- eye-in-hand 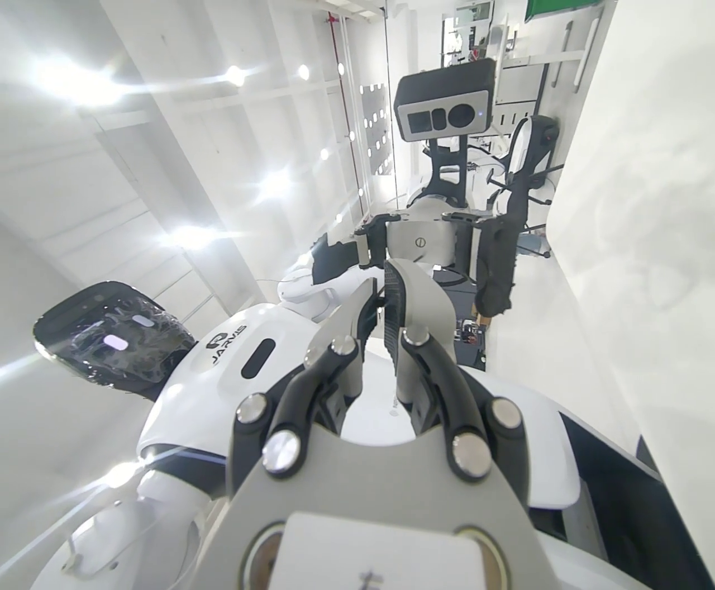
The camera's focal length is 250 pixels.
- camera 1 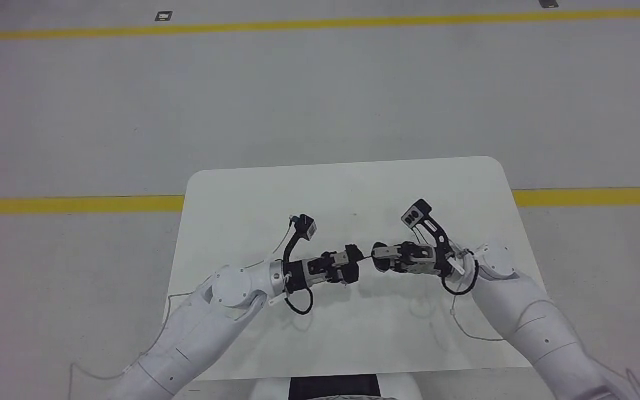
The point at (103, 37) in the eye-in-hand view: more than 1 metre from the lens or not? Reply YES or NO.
YES
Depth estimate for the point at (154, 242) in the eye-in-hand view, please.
3.14 metres
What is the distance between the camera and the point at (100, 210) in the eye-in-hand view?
2.68 metres
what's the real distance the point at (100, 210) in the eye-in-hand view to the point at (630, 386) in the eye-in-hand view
4.14 metres
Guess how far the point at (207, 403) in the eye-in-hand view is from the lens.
0.35 metres
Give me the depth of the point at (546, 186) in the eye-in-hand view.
2.56 metres
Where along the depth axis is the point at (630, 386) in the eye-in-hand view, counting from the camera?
0.26 metres
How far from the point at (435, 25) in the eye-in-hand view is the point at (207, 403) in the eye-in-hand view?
7.04 metres
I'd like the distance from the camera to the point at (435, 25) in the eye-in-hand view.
4.95 metres
